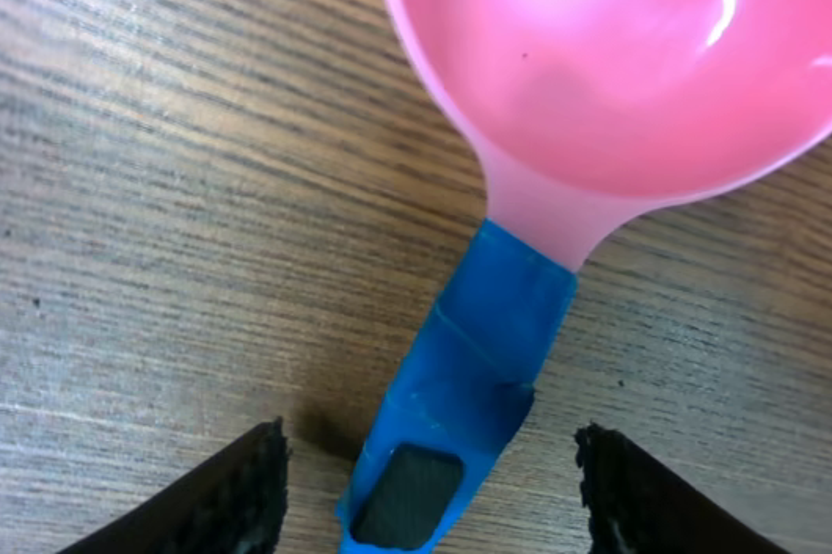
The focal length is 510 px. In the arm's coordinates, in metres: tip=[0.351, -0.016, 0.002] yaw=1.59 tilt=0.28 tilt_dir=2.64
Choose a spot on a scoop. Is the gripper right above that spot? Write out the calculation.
Scoop: pixel (649, 83)
Spot straight below the gripper: (442, 452)
Offset right in the image ~ 0.040 m
Offset up in the image ~ 0.067 m
Image right, in the arm's axes = (cos(yaw), sin(yaw)) = (cos(1.59), sin(1.59)) = (-0.019, 1.000)
Image up, in the arm's axes = (-sin(yaw), cos(yaw)) = (-1.000, -0.019)
Move = offset right * image right + offset up * image up = 0.040 * (-0.019, 1.000) + 0.067 * (-1.000, -0.019) = (-0.068, 0.039) m
New position = tip + move = (0.351, -0.016) + (-0.068, 0.039) = (0.283, 0.023) m
Length of the move = sqrt((-0.068)**2 + 0.039**2) = 0.078 m
Lined up (within 0.02 m)? 0.078 >= 0.02, so no
